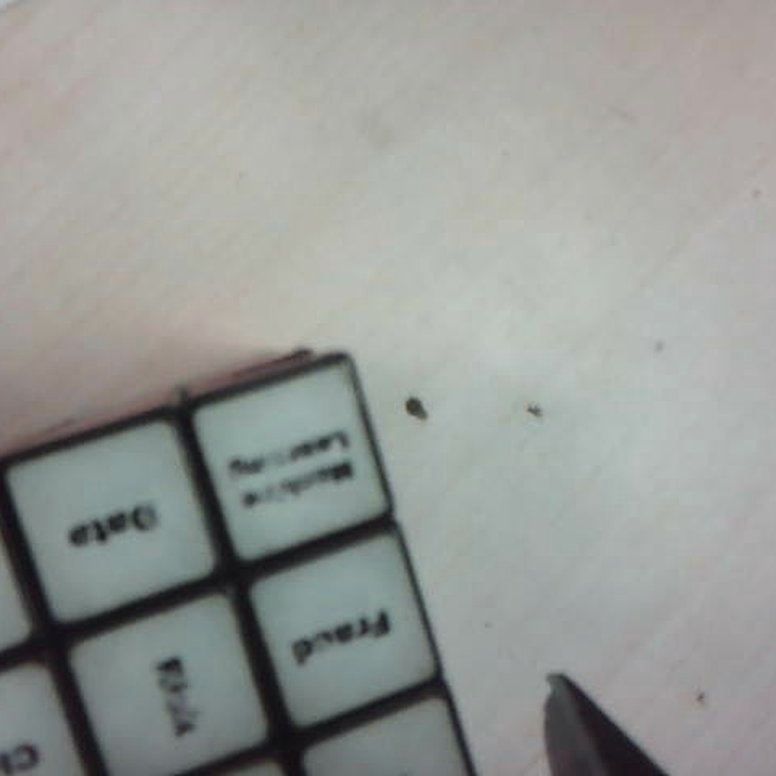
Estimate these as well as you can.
Aiming the end effector at the cube at (x=340, y=618) requires, in the camera image, a move up.
For alignment with the cube at (x=340, y=618), the direction of travel is right.
The range from the camera to the cube at (x=340, y=618) is 7.9 centimeters.
